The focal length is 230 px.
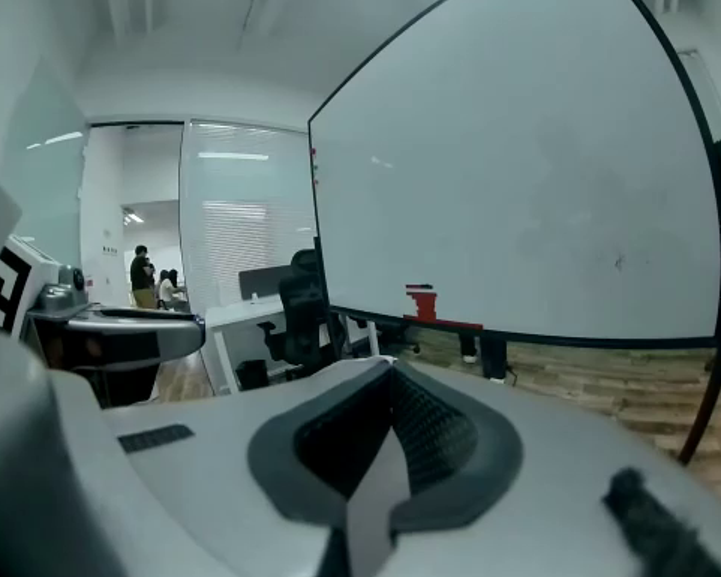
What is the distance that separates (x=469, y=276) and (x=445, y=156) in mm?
286

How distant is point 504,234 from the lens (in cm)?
38.6

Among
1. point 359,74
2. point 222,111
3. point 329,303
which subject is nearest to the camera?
point 359,74

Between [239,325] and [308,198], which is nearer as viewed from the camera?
[239,325]

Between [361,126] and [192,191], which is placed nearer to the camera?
[361,126]

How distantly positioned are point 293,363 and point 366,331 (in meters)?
0.917

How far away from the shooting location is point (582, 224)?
0.877ft

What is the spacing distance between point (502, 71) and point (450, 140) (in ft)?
0.632

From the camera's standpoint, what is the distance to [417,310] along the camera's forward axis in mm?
626

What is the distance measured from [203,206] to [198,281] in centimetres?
61.2

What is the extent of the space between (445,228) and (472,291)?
0.524ft

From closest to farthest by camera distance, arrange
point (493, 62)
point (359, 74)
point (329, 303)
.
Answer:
point (493, 62) < point (359, 74) < point (329, 303)

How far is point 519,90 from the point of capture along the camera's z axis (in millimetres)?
267

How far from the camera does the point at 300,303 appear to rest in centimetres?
141.5

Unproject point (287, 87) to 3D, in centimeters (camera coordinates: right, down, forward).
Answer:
(-92.3, -222.8, 194.9)

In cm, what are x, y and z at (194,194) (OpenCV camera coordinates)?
(-140.4, -72.0, 158.7)

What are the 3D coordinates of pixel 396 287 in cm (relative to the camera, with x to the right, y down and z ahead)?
(10.6, -0.3, 67.1)

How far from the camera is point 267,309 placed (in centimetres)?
159.8

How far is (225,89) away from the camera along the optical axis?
5.309 feet

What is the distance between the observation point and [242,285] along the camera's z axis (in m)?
1.854

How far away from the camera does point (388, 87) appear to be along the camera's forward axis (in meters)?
0.509

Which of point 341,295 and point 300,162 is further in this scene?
point 300,162

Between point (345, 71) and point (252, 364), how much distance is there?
359.9 centimetres
